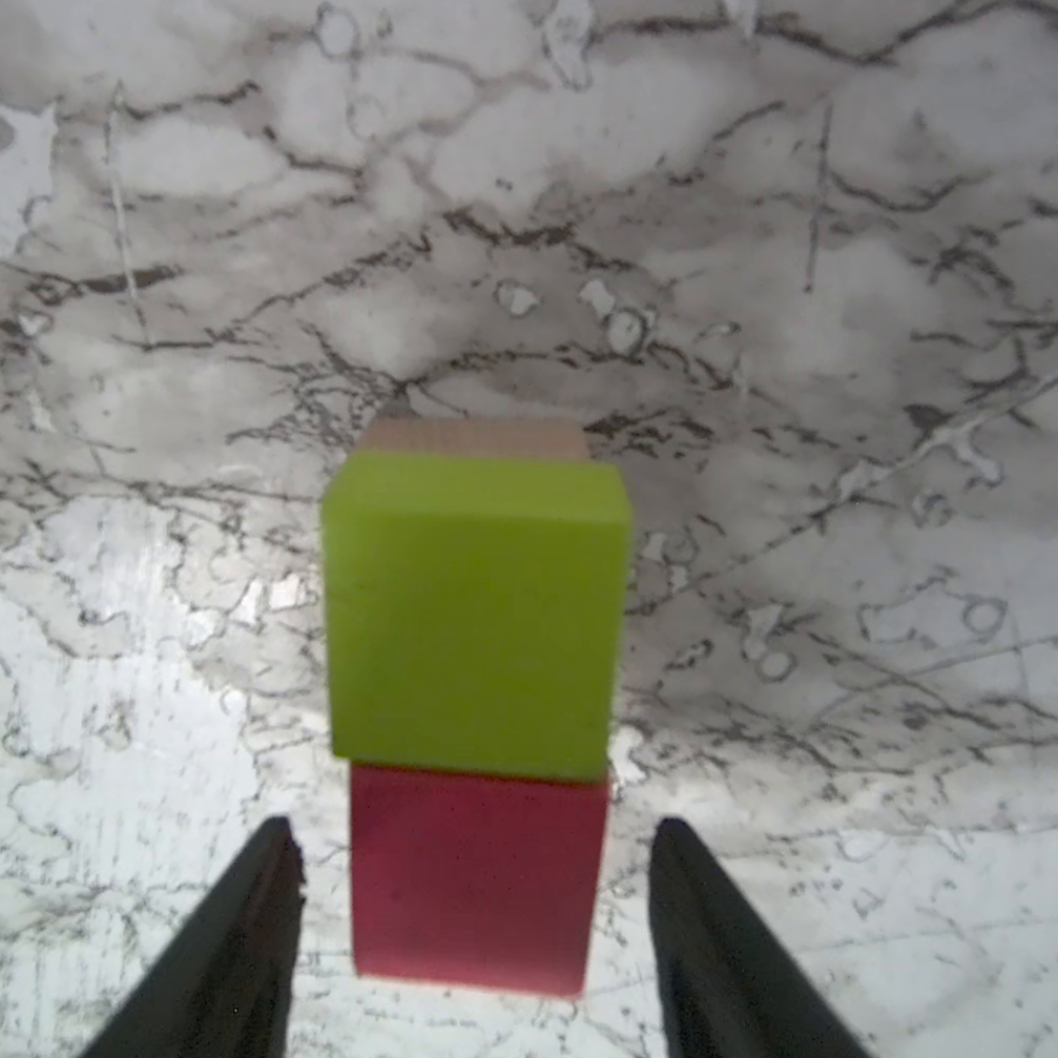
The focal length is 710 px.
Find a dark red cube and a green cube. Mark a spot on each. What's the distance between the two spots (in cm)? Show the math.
Dark red cube: at (474, 874), depth ≈ 8.2 cm
Green cube: at (474, 619), depth ≈ 7.1 cm
Offset in the image plane ≈ 3.0 cm
Depth offset = 8.2 - 7.1 = 1.1 cm
Straight-line distance = √(offset in the image plane² + depth offset²) = √(3.0² + 1.1²) = 3.2 cm
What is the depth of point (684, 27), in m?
0.080
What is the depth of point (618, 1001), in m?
0.128
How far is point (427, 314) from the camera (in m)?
0.092
